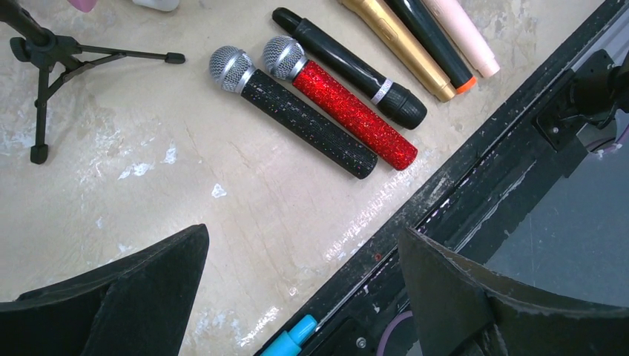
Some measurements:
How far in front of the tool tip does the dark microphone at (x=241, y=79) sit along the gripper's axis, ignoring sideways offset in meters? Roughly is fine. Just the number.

0.25

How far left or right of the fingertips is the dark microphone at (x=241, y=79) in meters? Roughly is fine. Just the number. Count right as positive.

-0.08

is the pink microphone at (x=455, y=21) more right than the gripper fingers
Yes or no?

yes

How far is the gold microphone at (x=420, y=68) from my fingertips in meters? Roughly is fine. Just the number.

0.37

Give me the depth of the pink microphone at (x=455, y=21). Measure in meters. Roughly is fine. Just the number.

0.45

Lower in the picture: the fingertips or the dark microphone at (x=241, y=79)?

the fingertips

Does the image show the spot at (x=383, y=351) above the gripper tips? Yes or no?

no

